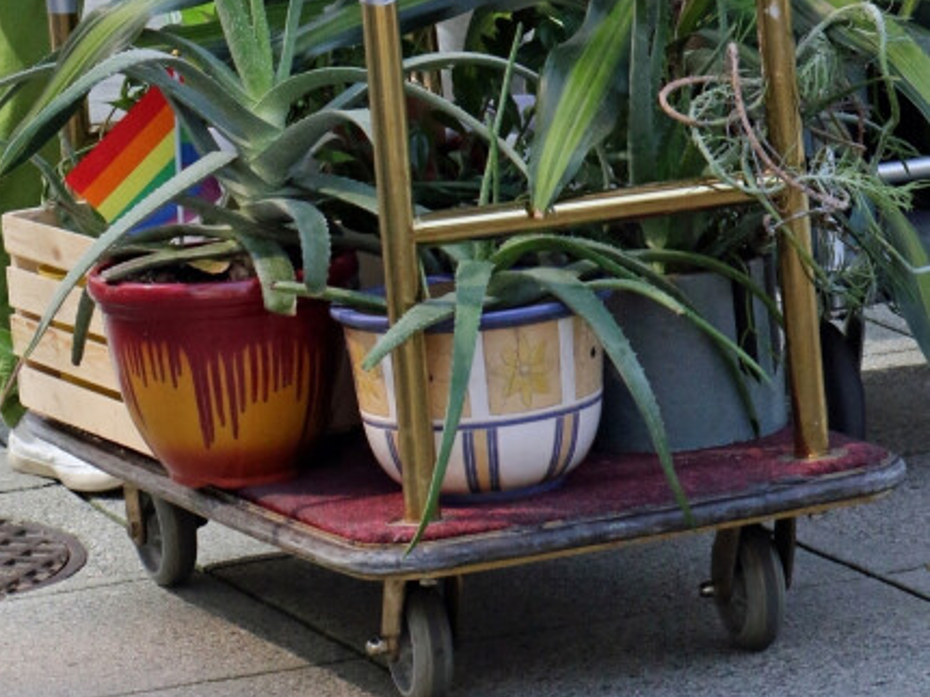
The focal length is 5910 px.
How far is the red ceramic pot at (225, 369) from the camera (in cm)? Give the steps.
Edges: (108, 344), (334, 344)
Physical span ~ 24.8 cm
Span in the image = 334 - 108 = 226 px
Depth = focal length * physical span / span in the image = 5910 * 24.8 / 226 = 648.5 cm
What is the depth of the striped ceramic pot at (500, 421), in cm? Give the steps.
Edges: (356, 401), (602, 401)
Physical span ~ 26.0 cm
Span in the image = 602 - 356 = 246 px
Depth = focal length * physical span / span in the image = 5910 * 26.0 / 246 = 624.6 cm
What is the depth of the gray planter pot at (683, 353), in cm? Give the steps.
Edges: (605, 380), (785, 381)
Physical span ~ 20.0 cm
Span in the image = sqrt((785 - 605)**2 + (381 - 380)**2) = 180 px
Depth = focal length * physical span / span in the image = 5910 * 20.0 / 180 = 656.7 cm
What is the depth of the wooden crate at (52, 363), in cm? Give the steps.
Edges: (32, 209), (96, 438)
Physical span ~ 29.1 cm
Span in the image = sqrt((96 - 32)**2 + (438 - 209)**2) = 238 px
Depth = focal length * physical span / span in the image = 5910 * 29.1 / 238 = 722.6 cm
